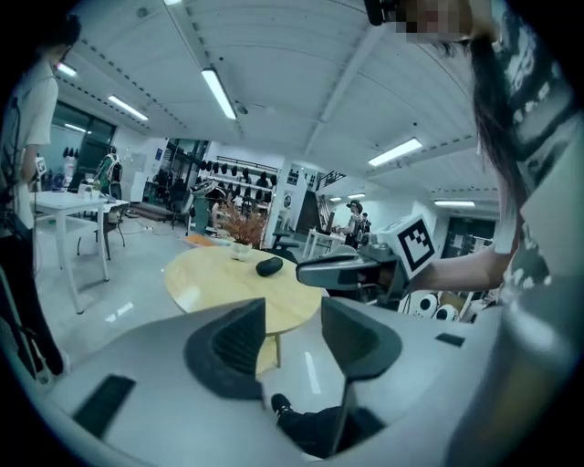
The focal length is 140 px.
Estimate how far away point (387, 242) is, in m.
0.16
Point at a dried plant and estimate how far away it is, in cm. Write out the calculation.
Location: (246, 227)
Endpoints: (224, 219), (262, 230)
Span in the image = √((262 − 224)² + (230 − 219)²) = 40 px
Physical span ≈ 16.9 cm
Distance from the camera = focal length × physical span ÷ span in the image = 140 × 16.9 ÷ 40 = 59.1 cm
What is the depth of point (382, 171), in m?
3.05
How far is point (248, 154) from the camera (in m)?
6.51
